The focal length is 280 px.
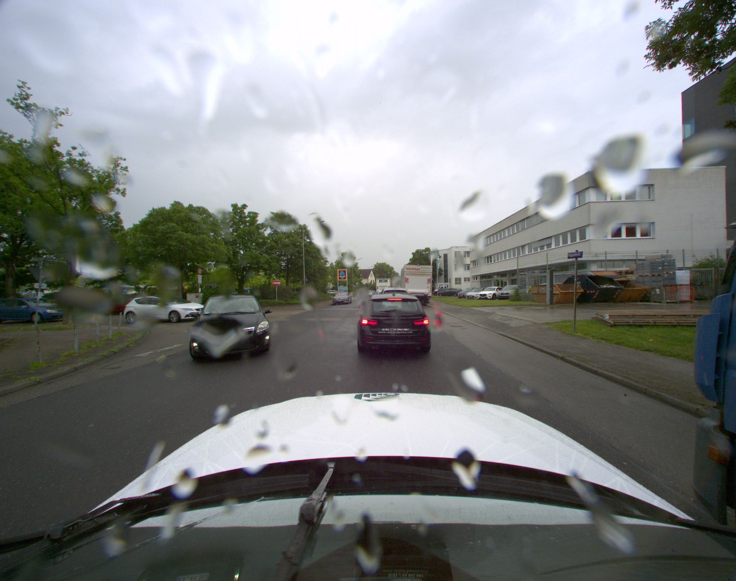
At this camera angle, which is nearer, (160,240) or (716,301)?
(716,301)

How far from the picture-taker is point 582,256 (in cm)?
845

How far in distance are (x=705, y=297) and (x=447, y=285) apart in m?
71.7

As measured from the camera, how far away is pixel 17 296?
75.9 ft

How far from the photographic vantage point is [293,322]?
13.4 meters

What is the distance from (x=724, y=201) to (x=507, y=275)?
46.0 m

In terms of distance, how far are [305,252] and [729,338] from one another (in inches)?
1232

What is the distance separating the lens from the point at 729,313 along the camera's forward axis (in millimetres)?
1511

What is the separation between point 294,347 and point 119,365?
3779mm

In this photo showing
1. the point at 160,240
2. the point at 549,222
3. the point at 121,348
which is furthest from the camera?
the point at 549,222

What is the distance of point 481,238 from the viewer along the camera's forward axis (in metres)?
55.8

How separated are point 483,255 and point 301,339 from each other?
173ft

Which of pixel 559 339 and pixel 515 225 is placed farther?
pixel 515 225

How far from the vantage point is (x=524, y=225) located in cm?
3956

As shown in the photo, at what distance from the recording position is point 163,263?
23632 millimetres

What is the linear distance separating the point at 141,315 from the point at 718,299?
64.4 feet

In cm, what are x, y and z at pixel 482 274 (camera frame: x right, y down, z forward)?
(2022, -269, 5082)

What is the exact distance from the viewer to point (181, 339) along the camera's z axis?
9.50 m

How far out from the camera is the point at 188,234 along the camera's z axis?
1966 cm

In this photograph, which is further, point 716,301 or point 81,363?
point 81,363

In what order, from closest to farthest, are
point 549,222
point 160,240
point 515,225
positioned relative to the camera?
point 160,240 < point 549,222 < point 515,225

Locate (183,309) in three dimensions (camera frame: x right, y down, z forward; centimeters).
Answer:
(-1010, 112, 1471)

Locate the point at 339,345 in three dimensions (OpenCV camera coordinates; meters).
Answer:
(-0.93, 1.54, 7.66)
